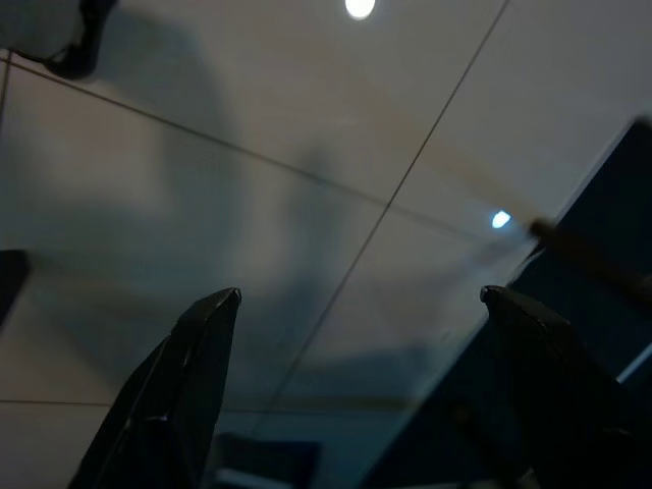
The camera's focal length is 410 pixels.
Q1. How far off is the surface at (46, 61) from whoever took this picture, in mm? Just the number.
A1. 461

Q2. Please report the distance between the lens and the surface at (253, 171). Give it in mm. Just the number.
A2. 586

Q3. distance from camera to the surface at (447, 87), in mm? Just the number.
A3. 637

Q4. Which is farther away in this picture, the surface at (418, 410) or the surface at (128, 96)?
A4. surface at (418, 410)

